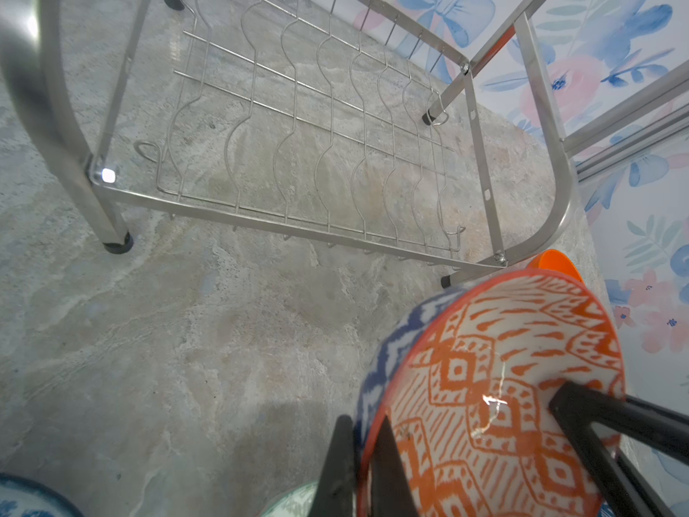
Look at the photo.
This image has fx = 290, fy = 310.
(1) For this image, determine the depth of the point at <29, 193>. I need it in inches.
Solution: 7.7 inches.
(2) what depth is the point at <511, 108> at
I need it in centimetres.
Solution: 52.1 centimetres.
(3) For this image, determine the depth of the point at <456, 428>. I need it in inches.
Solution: 5.0 inches.
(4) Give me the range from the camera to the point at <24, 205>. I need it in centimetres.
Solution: 19.3 centimetres.
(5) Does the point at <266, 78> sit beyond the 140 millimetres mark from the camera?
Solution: Yes.
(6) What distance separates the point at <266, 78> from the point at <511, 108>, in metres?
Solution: 0.454 metres.
